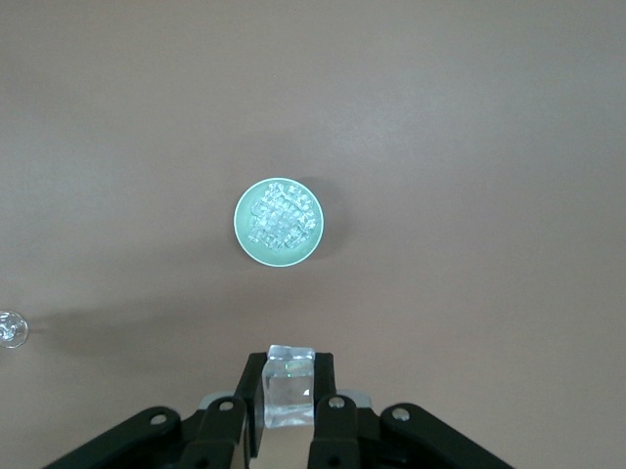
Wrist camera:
Tell me how far into the scene the surface at (358, 123) sits, measured from the camera.
1) 589 millimeters 2) 1149 millimeters
1)
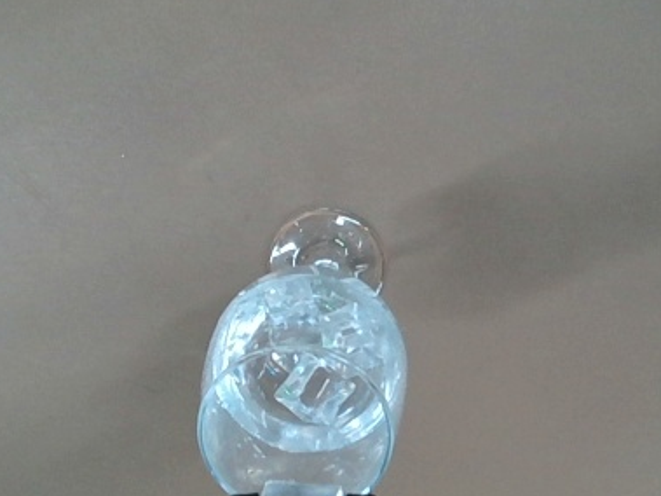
Tell me how far into the scene the surface at (190, 18) sits, measured from the camera.
1) 578 millimeters 2) 376 millimeters 3) 1363 millimeters 4) 887 millimeters
2)
